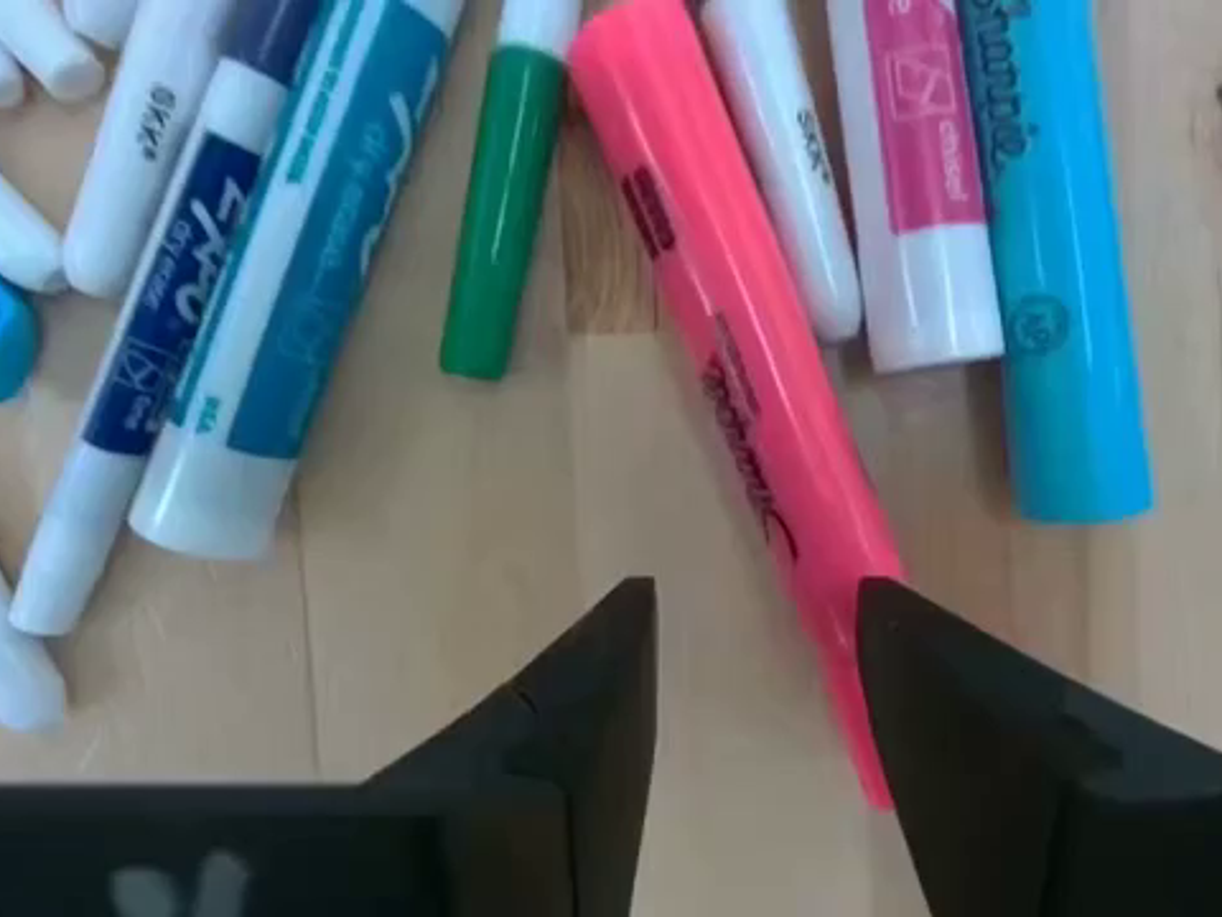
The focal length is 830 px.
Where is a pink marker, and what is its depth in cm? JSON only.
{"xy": [642, 77], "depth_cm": 11.0}
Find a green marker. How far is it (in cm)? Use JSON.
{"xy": [518, 207], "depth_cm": 11.7}
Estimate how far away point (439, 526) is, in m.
0.129
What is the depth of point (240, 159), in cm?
11.6
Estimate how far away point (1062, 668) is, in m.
0.129
